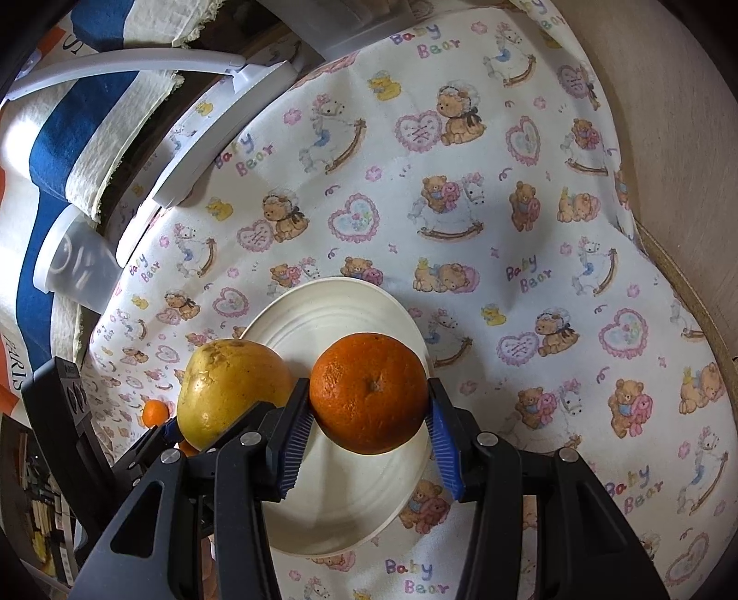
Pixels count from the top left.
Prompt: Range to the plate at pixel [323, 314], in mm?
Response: 215 millimetres

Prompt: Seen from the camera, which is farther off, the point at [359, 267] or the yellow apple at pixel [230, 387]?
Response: the point at [359, 267]

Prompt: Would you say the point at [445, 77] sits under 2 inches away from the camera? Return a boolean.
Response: false

